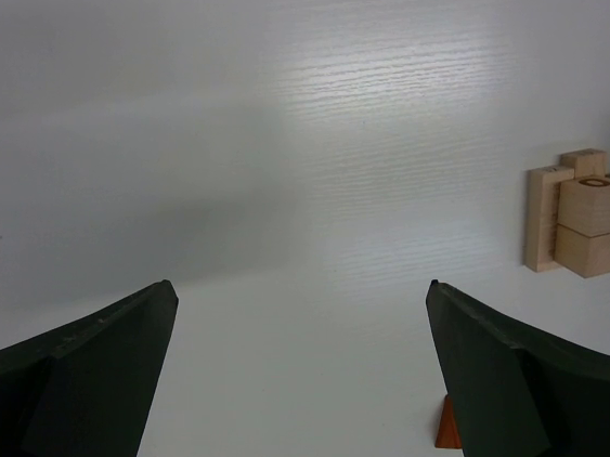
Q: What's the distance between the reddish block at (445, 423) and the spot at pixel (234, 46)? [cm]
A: It's about 33.0 cm.
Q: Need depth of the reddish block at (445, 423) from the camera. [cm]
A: Depth: 35.1 cm.
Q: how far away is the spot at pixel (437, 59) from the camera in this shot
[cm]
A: 25.3 cm.
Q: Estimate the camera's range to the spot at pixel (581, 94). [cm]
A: Somewhere near 27.7 cm.
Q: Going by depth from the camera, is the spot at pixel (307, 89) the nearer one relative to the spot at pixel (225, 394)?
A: yes
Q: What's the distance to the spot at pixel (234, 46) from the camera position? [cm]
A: About 23.3 cm.
